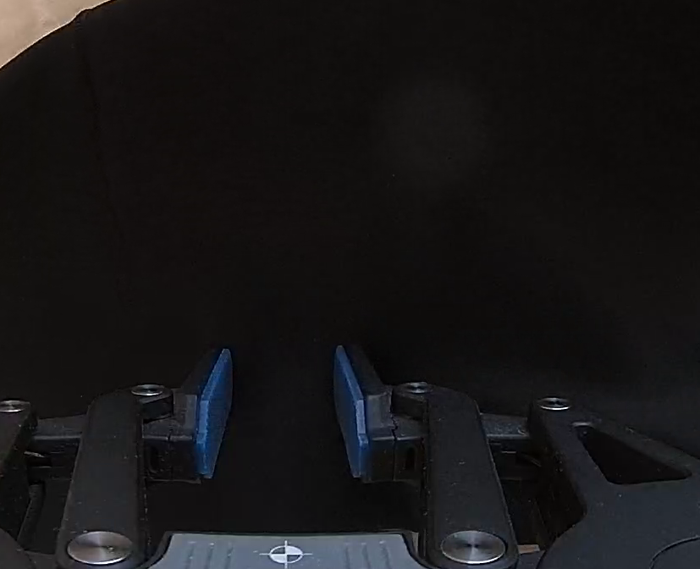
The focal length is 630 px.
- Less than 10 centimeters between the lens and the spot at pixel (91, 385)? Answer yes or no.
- No.
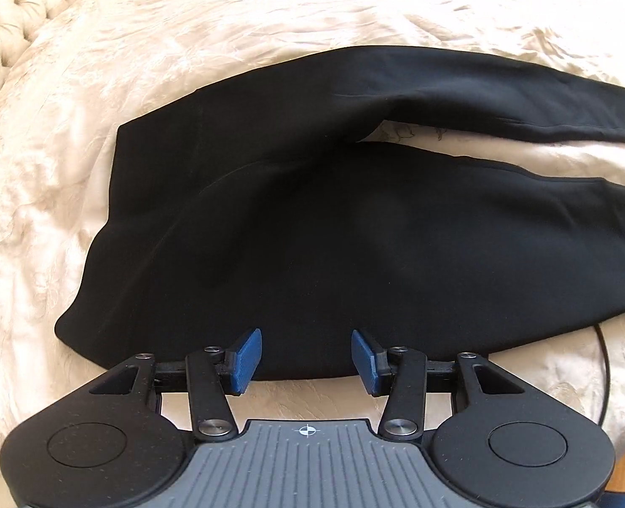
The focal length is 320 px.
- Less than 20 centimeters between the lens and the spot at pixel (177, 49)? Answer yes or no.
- No.
